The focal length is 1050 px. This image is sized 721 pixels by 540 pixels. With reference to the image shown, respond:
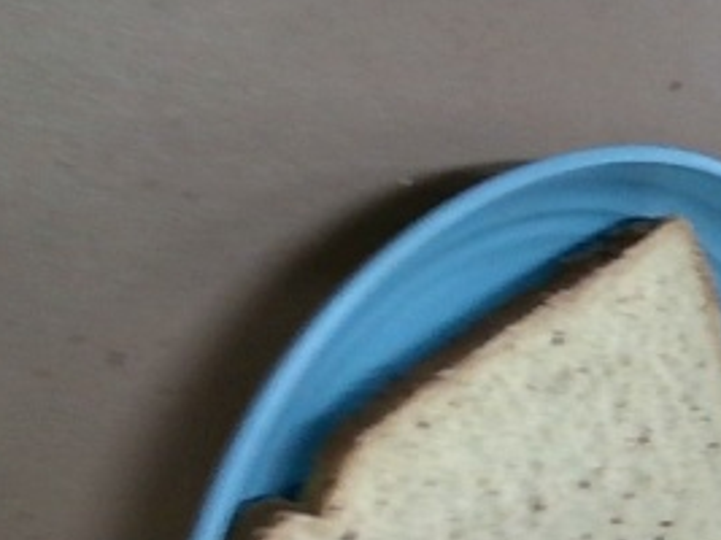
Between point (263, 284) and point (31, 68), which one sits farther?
point (263, 284)

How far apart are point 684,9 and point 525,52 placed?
0.161 feet

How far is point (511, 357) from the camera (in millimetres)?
202

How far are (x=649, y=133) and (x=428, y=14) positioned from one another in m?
0.07

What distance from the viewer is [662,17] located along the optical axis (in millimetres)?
244

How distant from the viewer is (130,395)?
0.19 m

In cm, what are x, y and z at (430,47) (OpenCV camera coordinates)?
(1.4, -4.4, 21.3)

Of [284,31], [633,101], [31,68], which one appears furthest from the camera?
[633,101]

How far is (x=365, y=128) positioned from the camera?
8.19 inches

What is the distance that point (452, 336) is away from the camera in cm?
21.2

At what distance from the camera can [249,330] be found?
0.20 m

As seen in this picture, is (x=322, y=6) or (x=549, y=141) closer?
(x=322, y=6)

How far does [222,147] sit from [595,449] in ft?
0.32

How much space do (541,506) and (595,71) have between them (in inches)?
3.83

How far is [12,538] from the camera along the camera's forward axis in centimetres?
18.3

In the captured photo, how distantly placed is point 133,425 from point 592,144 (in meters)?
0.12

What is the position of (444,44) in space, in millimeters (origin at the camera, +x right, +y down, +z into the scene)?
(17, -45, 215)

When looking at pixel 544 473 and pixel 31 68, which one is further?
pixel 544 473

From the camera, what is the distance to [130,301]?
0.618ft

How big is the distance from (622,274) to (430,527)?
65 mm

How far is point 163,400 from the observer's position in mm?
194

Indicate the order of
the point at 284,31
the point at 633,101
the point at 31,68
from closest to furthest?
the point at 31,68
the point at 284,31
the point at 633,101

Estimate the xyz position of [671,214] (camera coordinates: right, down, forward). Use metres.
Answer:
(0.067, -0.012, 0.223)
